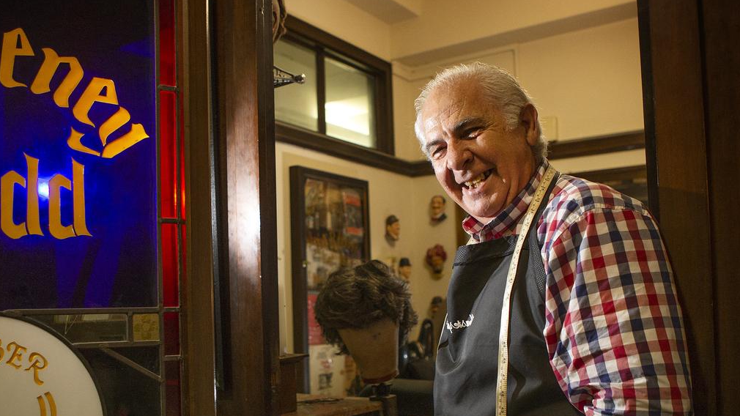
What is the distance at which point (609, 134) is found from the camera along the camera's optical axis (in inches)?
235

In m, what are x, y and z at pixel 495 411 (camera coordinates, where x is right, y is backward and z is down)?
(0.23, -1.35, 0.38)

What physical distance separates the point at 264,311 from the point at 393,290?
81cm

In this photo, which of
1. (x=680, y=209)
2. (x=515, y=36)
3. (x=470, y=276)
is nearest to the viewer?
(x=680, y=209)

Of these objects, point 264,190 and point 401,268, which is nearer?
point 264,190

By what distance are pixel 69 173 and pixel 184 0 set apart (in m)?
0.53

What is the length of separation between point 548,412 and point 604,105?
5.14 metres

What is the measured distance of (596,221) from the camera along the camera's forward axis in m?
1.21

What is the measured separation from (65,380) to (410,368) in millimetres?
3247

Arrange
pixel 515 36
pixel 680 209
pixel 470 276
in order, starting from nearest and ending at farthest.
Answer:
pixel 680 209, pixel 470 276, pixel 515 36

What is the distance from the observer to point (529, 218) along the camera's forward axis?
4.65 feet

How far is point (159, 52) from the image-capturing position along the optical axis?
174cm

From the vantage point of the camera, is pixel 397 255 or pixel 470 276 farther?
pixel 397 255

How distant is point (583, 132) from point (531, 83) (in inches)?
24.6

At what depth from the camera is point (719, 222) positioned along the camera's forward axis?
123 cm

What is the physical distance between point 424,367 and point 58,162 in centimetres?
335

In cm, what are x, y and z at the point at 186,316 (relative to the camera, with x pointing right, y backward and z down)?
(-44, -172, 26)

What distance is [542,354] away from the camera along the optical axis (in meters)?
1.31

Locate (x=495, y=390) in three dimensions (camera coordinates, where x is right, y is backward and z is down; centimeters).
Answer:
(23, -136, 34)

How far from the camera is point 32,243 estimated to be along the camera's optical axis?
1.49 meters

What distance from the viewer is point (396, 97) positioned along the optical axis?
21.9ft

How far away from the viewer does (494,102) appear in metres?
1.50

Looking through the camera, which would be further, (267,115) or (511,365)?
(267,115)
